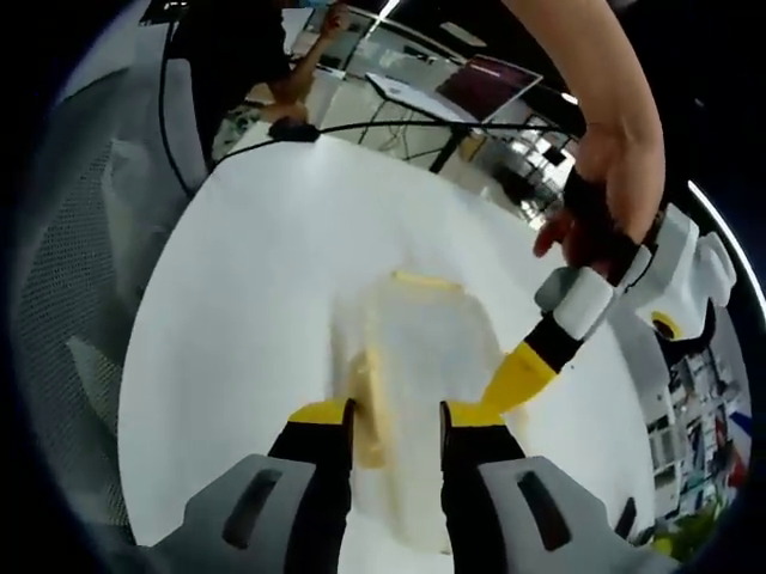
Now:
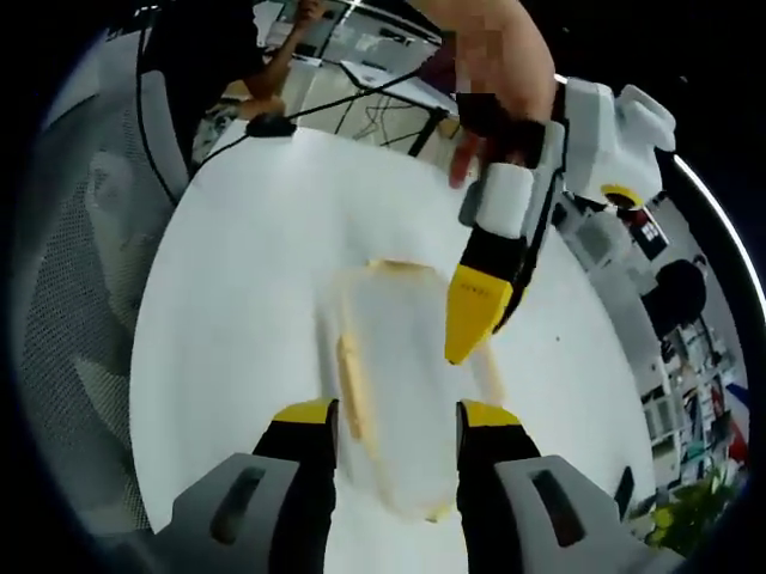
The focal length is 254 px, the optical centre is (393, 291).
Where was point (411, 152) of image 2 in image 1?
[432, 168]
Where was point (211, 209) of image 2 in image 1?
[229, 206]
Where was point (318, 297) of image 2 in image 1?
[338, 306]
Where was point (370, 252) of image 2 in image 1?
[394, 265]
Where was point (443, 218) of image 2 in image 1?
[467, 235]
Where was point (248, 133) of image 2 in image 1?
[271, 136]
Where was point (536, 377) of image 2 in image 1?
[556, 402]
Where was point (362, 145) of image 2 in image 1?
[386, 157]
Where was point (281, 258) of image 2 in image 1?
[301, 263]
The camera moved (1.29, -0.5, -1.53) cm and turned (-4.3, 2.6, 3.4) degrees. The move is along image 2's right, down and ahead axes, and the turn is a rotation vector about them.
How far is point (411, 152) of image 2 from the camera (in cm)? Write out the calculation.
Match in image 1: (432, 168)
Lens distortion: too large to triangulate
Depth by eye ≈ 78.5 cm
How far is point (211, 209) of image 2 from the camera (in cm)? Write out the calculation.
Match in image 1: (229, 206)
Lens distortion: too large to triangulate
Depth by eye ≈ 22.6 cm
